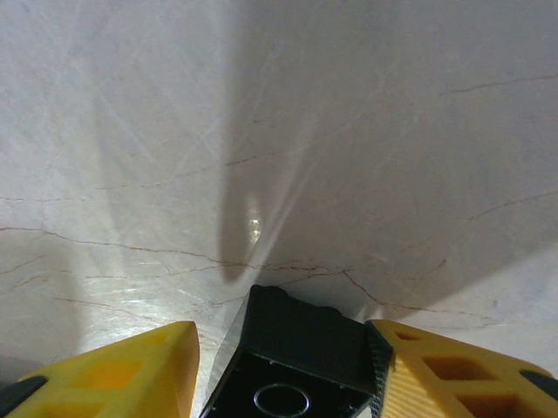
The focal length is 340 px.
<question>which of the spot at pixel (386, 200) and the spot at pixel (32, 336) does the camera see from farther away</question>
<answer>the spot at pixel (32, 336)</answer>
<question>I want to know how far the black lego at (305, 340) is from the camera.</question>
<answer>7.5 centimeters</answer>
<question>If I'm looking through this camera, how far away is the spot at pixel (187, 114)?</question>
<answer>7.0 centimeters</answer>
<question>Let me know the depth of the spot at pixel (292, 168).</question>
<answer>7.4 centimeters</answer>
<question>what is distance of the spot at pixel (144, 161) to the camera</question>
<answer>7.6 centimeters</answer>
